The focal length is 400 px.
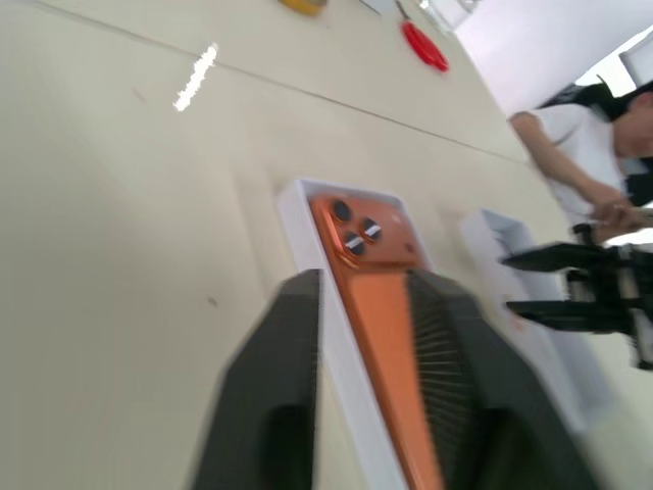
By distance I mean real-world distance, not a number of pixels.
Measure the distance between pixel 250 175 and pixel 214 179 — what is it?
0.023 m

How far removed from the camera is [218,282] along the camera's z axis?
0.165 metres

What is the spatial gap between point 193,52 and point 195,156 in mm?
77

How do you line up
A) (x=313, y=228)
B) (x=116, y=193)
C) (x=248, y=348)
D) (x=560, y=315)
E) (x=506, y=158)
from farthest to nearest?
(x=506, y=158), (x=560, y=315), (x=313, y=228), (x=116, y=193), (x=248, y=348)

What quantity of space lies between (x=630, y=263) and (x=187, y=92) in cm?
29.0

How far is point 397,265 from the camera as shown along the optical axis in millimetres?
222

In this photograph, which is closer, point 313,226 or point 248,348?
point 248,348

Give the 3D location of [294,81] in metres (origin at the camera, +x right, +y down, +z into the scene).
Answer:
(-0.022, -0.118, 0.284)

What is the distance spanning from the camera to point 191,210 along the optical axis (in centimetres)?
17.3

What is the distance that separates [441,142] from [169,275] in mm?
350

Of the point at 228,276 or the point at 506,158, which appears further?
the point at 506,158

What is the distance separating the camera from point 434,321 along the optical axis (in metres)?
0.081

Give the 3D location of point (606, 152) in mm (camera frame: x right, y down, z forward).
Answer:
(796, -270, 1127)

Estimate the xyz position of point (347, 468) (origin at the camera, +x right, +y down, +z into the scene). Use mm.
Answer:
(9, 88, 159)

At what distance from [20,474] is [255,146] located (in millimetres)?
170

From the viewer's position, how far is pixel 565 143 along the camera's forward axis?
1090 mm

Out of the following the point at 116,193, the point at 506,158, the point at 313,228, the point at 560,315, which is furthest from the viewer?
the point at 506,158

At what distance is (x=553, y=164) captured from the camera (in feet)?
3.308

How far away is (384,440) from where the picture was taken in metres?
0.156

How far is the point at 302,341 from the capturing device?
70 millimetres

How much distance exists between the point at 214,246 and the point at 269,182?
0.190 ft

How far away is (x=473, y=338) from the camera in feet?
0.228

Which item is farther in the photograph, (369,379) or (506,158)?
(506,158)
